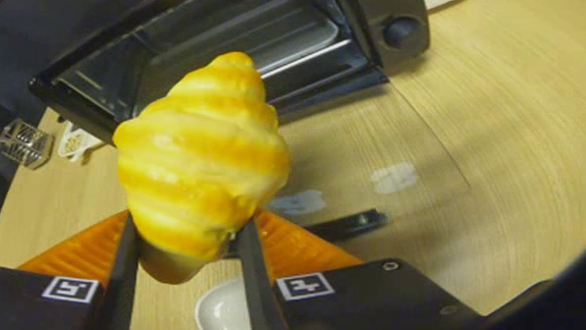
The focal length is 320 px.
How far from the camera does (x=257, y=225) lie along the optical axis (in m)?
0.13

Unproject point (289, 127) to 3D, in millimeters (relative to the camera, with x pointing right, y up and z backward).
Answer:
(-4, 44, -329)

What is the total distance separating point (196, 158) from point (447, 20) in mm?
337

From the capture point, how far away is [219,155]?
0.12 meters

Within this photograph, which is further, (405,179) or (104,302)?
(405,179)

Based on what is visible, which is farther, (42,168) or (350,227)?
(42,168)

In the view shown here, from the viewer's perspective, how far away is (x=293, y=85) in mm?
305

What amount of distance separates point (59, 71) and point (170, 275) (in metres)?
0.24

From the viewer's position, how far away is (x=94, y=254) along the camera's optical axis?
9.2 cm

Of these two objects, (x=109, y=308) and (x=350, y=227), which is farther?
(x=350, y=227)

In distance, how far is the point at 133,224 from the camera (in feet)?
0.40

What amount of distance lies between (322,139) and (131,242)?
0.742ft

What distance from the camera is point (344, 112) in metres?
0.31

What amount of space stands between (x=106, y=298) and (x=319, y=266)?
2.55 inches

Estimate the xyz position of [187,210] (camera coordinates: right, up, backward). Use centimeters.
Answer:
(-3.8, -2.0, -11.5)

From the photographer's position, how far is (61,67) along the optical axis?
217mm

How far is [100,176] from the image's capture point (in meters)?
0.42

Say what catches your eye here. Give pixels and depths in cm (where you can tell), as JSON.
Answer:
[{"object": "small wire rack", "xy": [24, 143]}, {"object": "golden yellow croissant", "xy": [200, 158], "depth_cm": 11.6}, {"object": "round wooden table", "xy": [535, 129]}, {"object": "small white plate", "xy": [228, 323], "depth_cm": 24.3}, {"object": "black toaster oven", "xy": [239, 21]}, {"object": "glass door", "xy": [312, 87]}]
